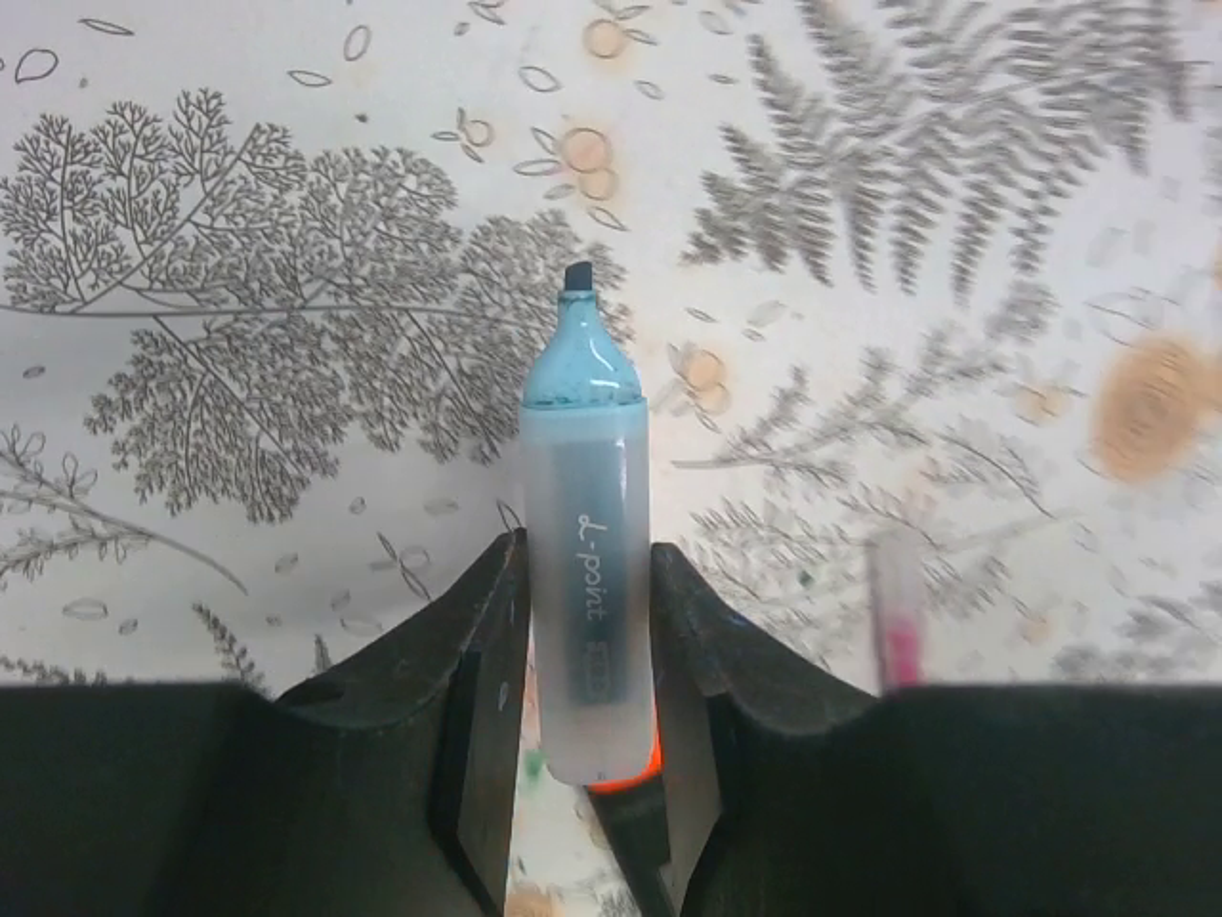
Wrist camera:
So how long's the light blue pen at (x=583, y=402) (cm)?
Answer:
Looks like 10.8 cm.
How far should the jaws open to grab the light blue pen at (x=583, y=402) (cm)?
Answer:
roughly 2.3 cm
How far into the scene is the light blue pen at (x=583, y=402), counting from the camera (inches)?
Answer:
I'd say 5.1 in.
